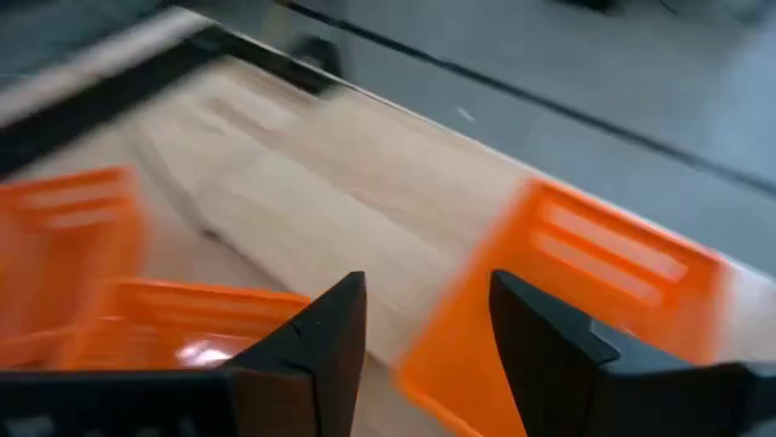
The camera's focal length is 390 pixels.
Q: to reach the basket near [70, 223] do the jaws go right?
A: no
Q: How far to go forward till I'm level with the basket near [70, 223]?
A: 8.7 inches
